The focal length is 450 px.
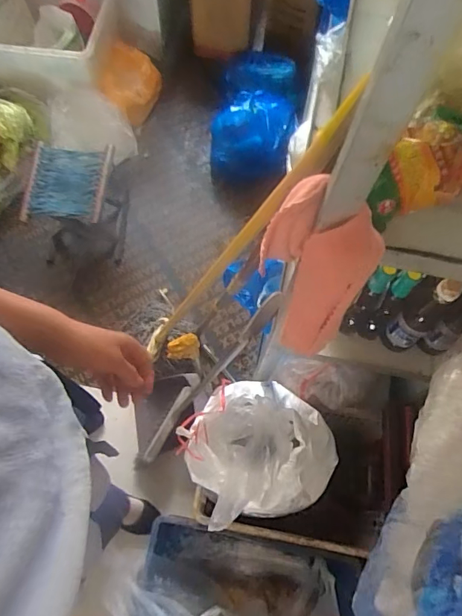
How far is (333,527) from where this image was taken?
1182mm

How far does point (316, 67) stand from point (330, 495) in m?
1.131

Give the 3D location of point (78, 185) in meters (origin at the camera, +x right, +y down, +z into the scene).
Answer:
(-0.475, -0.382, 1.400)

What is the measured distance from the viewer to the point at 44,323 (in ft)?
1.695

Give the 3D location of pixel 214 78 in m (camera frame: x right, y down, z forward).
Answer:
(-0.069, -0.956, 1.877)

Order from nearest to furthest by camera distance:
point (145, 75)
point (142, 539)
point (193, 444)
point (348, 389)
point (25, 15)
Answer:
point (193, 444) → point (348, 389) → point (142, 539) → point (25, 15) → point (145, 75)

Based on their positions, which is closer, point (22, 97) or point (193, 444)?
point (193, 444)

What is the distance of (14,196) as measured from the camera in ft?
5.127

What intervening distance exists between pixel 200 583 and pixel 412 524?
0.733 m

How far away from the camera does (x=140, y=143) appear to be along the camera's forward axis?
72.34 inches

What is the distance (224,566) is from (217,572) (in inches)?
0.98

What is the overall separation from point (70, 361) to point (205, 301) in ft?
3.439

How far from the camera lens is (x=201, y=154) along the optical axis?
1758 millimetres

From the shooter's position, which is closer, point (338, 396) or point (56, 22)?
point (338, 396)

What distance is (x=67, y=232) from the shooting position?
5.256 feet

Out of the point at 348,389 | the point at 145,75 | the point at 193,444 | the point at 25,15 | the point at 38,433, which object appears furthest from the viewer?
the point at 145,75

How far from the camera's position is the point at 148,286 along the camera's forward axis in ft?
5.184

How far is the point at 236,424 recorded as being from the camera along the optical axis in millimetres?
901

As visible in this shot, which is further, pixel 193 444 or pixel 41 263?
pixel 41 263

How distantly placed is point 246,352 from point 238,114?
82.9 cm

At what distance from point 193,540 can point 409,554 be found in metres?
0.775

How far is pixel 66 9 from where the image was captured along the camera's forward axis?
61.36 inches

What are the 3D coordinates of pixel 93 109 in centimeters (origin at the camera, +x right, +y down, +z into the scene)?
(-47.6, -68.9, 156.1)
